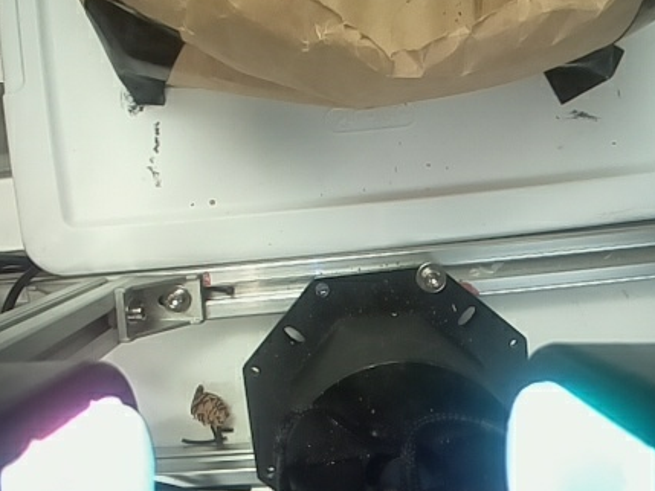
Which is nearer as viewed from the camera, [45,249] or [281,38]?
[281,38]

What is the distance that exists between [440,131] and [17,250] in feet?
0.861

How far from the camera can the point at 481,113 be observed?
28.2 cm

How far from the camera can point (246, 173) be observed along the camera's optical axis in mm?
283

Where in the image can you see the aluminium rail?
(298, 284)

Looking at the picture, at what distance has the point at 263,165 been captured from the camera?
28.3 cm

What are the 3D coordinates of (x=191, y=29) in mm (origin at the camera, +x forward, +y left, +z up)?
(169, 47, 75)

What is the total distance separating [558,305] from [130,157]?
258 millimetres

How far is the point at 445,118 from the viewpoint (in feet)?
0.924

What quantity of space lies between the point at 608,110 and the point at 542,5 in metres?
0.153

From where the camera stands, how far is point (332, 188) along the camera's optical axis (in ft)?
0.933

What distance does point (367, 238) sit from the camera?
0.936 ft

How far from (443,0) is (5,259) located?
0.992ft

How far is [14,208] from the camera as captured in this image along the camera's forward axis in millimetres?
294

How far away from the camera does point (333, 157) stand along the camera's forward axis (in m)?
0.283

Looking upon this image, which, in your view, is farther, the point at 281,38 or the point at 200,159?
the point at 200,159

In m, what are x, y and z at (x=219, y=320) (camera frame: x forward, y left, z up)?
(0.293, 0.063, -0.044)
